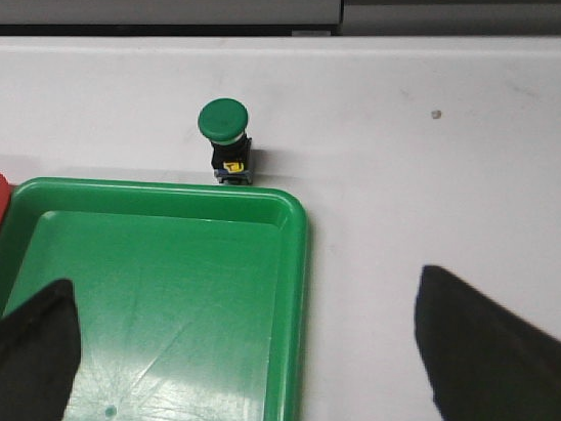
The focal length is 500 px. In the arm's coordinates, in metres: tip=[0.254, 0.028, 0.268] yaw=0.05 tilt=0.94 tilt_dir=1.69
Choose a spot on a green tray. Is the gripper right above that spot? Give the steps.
Green tray: pixel (186, 274)
Going straight down, the gripper lands: below the picture
Offset right in the picture ~ -0.078 m
Offset up in the picture ~ 0.114 m
Picture right, in the arm's axes = (cos(yaw), sin(yaw)) = (cos(0.05), sin(0.05)) = (0.999, 0.050)
Picture up, in the arm's axes = (-sin(yaw), cos(yaw)) = (-0.050, 0.999)
Move = offset right * picture right + offset up * picture up = -0.078 * (0.999, 0.050) + 0.114 * (-0.050, 0.999) = (-0.084, 0.110) m
Target = tip + move = (0.254, 0.028) + (-0.084, 0.110) = (0.170, 0.138) m
Length of the move = sqrt((-0.084)**2 + 0.110**2) = 0.138 m
Lined up (within 0.02 m)? 0.138 >= 0.02, so no
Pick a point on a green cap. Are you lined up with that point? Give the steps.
Green cap: pixel (222, 117)
Going straight down, the gripper lands: below the picture
Offset right in the picture ~ -0.037 m
Offset up in the picture ~ 0.202 m
Picture right, in the arm's axes = (cos(yaw), sin(yaw)) = (cos(0.05), sin(0.05)) = (0.999, 0.050)
Picture up, in the arm's axes = (-sin(yaw), cos(yaw)) = (-0.050, 0.999)
Move = offset right * picture right + offset up * picture up = -0.037 * (0.999, 0.050) + 0.202 * (-0.050, 0.999) = (-0.047, 0.200) m
Target = tip + move = (0.254, 0.028) + (-0.047, 0.200) = (0.207, 0.228) m
Length of the move = sqrt((-0.047)**2 + 0.200**2) = 0.205 m
Lined up (within 0.02 m)? 0.205 >= 0.02, so no
